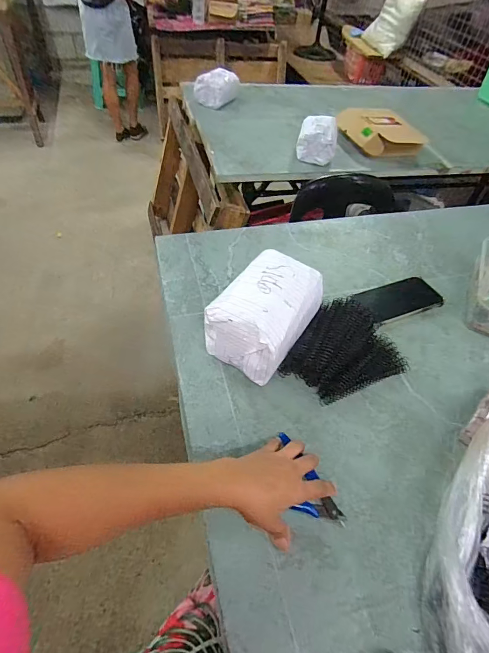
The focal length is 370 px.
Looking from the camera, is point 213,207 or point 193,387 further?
point 213,207

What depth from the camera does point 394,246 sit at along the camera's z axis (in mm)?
825

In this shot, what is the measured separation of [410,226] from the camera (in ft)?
2.931

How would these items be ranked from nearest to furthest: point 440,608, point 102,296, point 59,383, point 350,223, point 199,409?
point 440,608
point 199,409
point 350,223
point 59,383
point 102,296

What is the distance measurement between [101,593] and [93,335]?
1050mm

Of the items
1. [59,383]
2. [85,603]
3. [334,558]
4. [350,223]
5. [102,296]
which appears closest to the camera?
[334,558]

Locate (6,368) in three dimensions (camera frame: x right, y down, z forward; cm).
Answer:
(-98.3, 17.5, 151.5)

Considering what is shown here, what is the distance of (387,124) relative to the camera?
4.864 ft

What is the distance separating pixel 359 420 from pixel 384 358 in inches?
4.61

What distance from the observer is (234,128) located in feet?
4.751

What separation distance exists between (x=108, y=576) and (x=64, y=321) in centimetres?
106.7

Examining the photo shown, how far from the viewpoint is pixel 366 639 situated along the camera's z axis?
14.49 inches

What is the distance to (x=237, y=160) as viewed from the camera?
1.321 m

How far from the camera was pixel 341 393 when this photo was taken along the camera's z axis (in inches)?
21.18

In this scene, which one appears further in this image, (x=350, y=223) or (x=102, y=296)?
(x=102, y=296)

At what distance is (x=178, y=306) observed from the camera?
64.2cm

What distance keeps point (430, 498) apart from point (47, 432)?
4.478 ft

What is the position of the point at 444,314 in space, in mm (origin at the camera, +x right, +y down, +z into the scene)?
(373, -23, 682)

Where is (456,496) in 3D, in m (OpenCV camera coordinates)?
(0.232, 0.186, 0.401)

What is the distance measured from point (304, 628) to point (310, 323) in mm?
374

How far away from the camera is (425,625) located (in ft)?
1.219

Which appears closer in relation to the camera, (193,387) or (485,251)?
(193,387)

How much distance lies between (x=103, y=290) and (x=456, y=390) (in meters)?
1.645
